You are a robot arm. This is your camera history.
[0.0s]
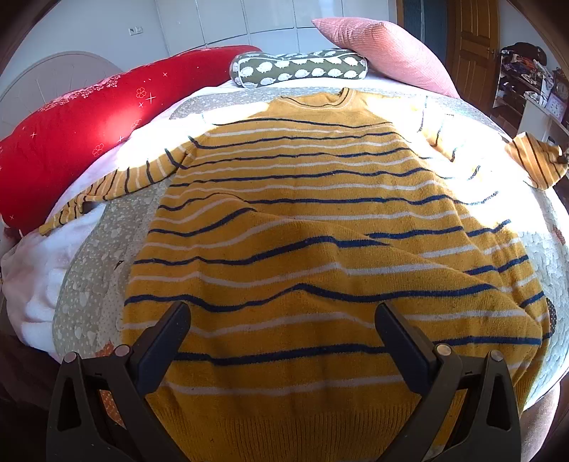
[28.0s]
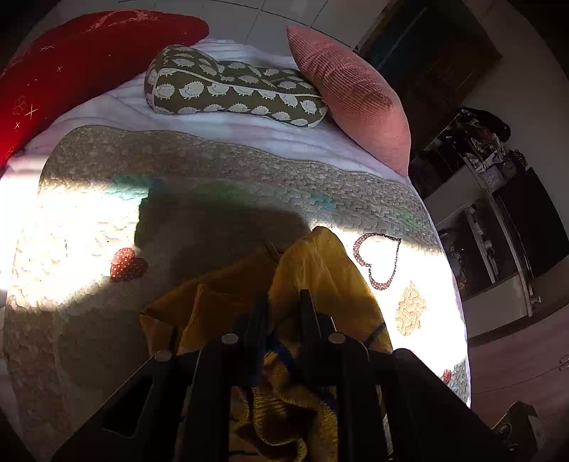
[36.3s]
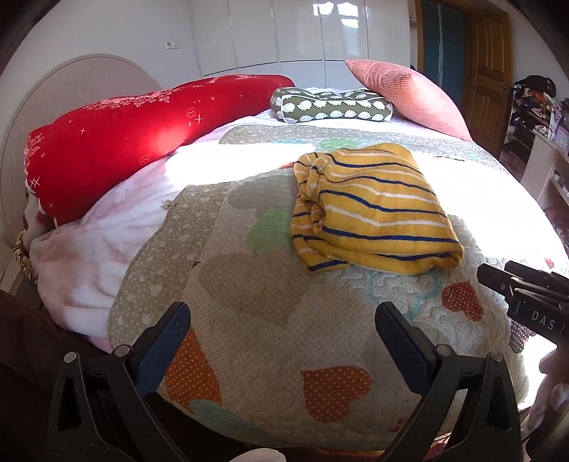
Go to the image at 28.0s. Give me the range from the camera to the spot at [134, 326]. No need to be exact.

About 17 centimeters.

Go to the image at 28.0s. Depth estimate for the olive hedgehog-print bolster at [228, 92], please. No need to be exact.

About 33 centimeters.

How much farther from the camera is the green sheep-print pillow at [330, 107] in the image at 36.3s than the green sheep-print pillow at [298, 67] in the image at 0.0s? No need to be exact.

12 centimeters.

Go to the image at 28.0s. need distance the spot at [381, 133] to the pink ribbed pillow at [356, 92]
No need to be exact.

About 10 centimeters.

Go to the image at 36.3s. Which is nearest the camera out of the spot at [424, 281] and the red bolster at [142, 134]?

The spot at [424, 281].

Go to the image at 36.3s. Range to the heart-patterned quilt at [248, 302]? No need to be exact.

About 21 centimeters.

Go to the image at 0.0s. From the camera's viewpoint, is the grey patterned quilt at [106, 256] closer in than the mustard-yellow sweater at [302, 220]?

No.

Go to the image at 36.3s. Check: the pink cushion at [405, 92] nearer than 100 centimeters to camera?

Yes.

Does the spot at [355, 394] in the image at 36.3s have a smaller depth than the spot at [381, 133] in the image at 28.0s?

Yes.

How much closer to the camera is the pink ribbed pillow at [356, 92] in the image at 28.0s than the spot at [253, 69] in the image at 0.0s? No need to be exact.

14 centimeters.

